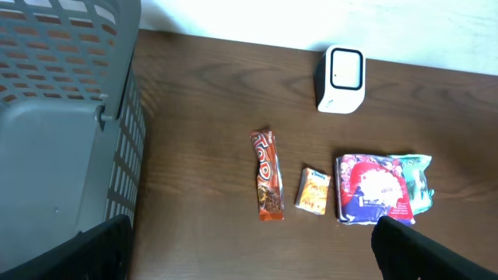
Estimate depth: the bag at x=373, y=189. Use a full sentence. Along the camera's viewing axis, the bag at x=373, y=189 is 17.6in out.
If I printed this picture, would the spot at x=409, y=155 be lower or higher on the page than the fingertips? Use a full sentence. In the picture, the spot at x=409, y=155 appears higher than the fingertips.
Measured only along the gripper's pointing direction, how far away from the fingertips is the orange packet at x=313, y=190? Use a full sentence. The forward offset of the orange packet at x=313, y=190 from the gripper's fingertips along the tool axis is 11.8in.
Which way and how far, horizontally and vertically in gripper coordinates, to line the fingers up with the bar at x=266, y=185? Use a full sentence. In the gripper's own frame, pointing the fingers straight at the bar at x=266, y=185 calls for a shift of 1.1in right and 7.9in down.
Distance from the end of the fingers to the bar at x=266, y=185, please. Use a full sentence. The bar at x=266, y=185 sits 14.4in from the gripper's fingertips.
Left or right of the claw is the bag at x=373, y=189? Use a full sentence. Aligning the TCP with the bag at x=373, y=189 requires a shift to the right.
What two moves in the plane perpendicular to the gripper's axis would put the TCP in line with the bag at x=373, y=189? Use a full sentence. The sideways and vertical offset from the gripper's axis to the bag at x=373, y=189 is 8.5in right and 8.0in down.
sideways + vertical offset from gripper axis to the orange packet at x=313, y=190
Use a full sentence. The alignment correction needed for the orange packet at x=313, y=190 in the end effector's frame is 4.4in right and 8.3in down.
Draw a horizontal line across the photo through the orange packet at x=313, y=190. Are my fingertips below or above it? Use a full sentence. In the photo, the fingertips are below the orange packet at x=313, y=190.
